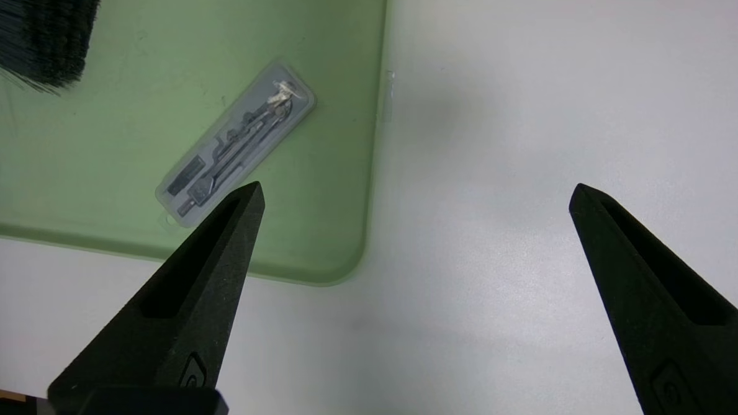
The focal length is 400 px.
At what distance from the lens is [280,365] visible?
0.292m

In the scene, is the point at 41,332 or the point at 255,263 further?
the point at 41,332

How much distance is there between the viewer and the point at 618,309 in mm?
90

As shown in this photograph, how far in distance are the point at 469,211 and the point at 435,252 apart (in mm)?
34

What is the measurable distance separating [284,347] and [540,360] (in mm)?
176

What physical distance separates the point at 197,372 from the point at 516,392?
0.804 ft

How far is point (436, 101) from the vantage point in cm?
24.7

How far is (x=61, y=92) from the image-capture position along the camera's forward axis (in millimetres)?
290

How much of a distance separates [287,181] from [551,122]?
16.9 centimetres

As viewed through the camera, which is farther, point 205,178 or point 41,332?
point 41,332

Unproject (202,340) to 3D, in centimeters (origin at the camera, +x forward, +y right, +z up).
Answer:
(7.9, -3.3, -2.6)

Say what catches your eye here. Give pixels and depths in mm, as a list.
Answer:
- tray [328, 174]: 263 mm
- case [234, 144]: 259 mm

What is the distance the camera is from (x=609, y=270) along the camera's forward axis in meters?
0.095

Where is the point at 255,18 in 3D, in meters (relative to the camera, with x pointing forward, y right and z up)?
(0.257, -0.071, 0.119)

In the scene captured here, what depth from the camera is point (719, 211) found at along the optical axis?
0.226 m

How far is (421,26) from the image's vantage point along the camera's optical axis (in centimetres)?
24.2

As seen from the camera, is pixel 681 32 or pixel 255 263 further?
pixel 255 263

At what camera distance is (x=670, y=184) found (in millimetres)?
229
